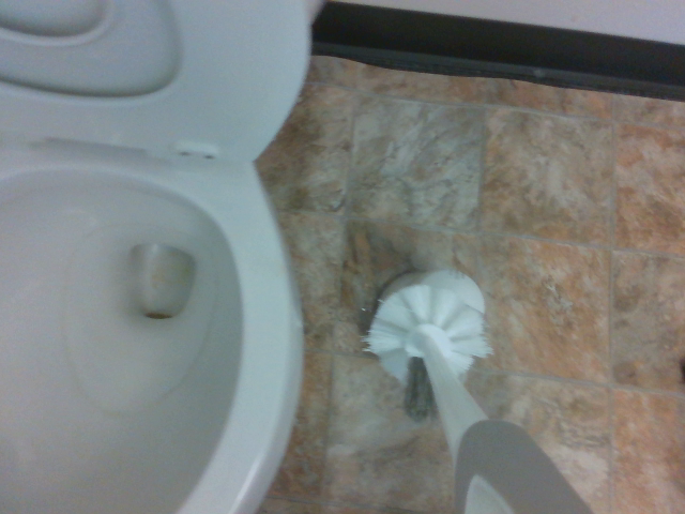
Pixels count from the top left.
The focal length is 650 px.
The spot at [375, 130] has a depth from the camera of 59.1 cm.
